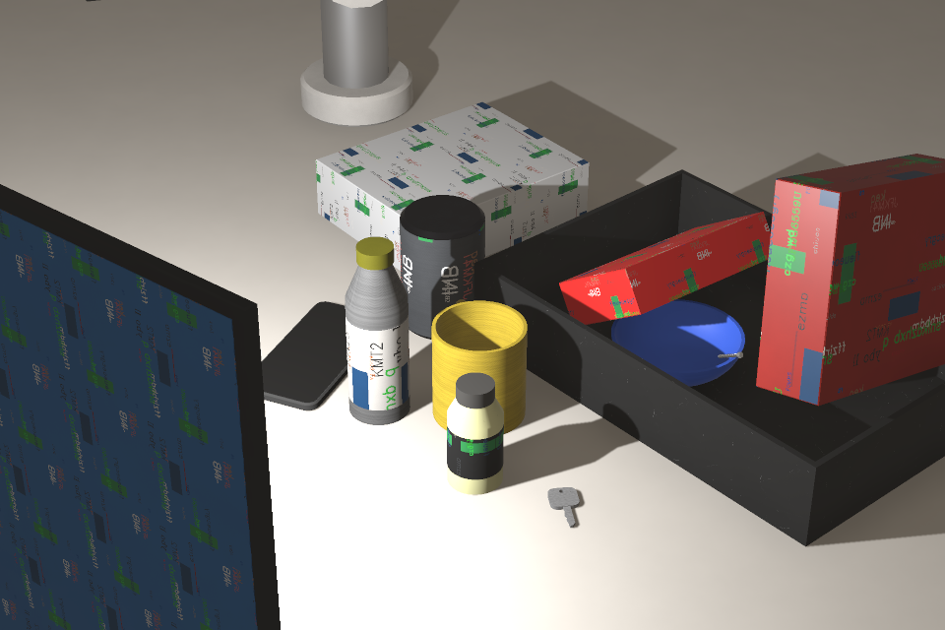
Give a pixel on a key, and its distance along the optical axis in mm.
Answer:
(564, 501), 1413 mm

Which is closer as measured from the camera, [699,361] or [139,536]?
[139,536]

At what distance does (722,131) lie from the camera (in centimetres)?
194.6

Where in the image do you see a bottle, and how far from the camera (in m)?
(377, 337), 1.454 m

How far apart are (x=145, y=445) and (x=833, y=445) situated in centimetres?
71.2

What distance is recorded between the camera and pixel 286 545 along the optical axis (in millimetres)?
1373

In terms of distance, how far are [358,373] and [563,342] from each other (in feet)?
0.569

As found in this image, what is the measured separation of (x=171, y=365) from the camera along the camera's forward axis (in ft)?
2.904

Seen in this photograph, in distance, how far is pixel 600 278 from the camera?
153.2 centimetres

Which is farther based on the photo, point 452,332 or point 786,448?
point 452,332

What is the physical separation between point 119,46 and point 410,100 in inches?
14.90

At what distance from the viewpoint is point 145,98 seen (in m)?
2.007

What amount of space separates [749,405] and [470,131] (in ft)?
1.485

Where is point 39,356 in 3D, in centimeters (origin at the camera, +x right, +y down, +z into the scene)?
(-22.8, 2.2, 96.1)

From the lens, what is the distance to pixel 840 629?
1298mm

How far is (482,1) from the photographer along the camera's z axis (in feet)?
7.334

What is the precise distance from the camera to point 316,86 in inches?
77.00

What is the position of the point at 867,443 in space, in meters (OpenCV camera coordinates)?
(0.297, 0.097, 1.371)

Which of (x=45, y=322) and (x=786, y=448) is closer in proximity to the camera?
(x=45, y=322)
